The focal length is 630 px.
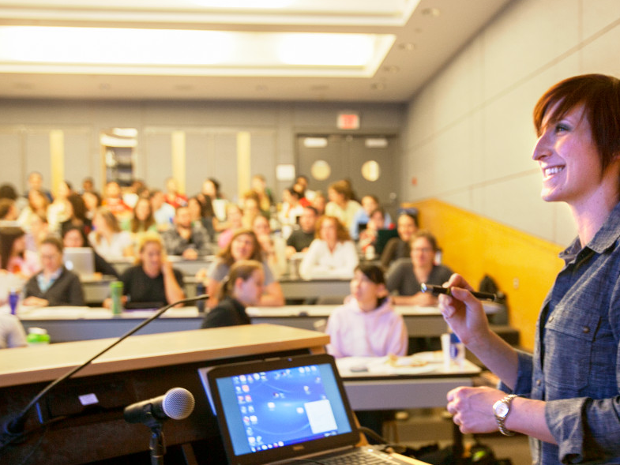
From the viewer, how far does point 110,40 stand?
9.47m

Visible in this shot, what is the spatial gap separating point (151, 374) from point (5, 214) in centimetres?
845

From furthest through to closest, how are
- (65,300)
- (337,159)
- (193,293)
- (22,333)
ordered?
(337,159) > (193,293) > (65,300) > (22,333)

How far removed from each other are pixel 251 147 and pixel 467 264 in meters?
5.54

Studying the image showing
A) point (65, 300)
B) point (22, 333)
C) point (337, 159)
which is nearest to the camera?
point (22, 333)

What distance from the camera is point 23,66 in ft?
31.6

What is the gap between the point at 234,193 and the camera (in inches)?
471

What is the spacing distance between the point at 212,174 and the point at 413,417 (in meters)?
8.19

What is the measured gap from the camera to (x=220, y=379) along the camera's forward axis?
4.91ft

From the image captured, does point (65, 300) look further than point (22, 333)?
Yes

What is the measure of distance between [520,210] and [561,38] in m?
1.58

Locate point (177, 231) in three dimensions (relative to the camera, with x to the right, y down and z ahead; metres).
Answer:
(-1.76, -0.01, 8.54)

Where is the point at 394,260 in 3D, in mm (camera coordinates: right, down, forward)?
(972, 327, 7204)

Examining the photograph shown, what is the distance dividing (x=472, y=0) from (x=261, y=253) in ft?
10.6

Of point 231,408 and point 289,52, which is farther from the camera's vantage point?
point 289,52

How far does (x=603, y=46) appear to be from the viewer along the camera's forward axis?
4314mm

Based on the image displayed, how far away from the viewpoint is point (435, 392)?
349 centimetres

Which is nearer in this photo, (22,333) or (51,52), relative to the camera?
(22,333)

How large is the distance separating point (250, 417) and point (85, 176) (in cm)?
1107

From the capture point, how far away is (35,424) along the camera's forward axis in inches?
53.8

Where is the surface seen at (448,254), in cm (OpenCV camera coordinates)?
(192, 31, 868)

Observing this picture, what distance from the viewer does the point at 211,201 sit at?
10.4 m

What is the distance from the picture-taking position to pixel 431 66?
884 cm
